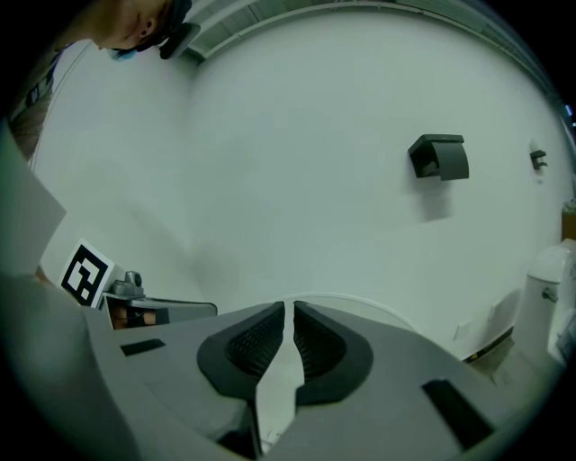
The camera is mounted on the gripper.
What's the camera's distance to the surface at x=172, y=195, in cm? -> Approx. 59.2 cm
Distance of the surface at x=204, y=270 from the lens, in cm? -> Approx. 62.1 cm
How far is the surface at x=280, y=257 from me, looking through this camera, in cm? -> Approx. 47.8 cm
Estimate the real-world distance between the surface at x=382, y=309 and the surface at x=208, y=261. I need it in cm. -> Approx. 76.0 cm
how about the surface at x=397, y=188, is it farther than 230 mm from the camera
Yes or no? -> Yes
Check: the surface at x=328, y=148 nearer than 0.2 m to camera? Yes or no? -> No
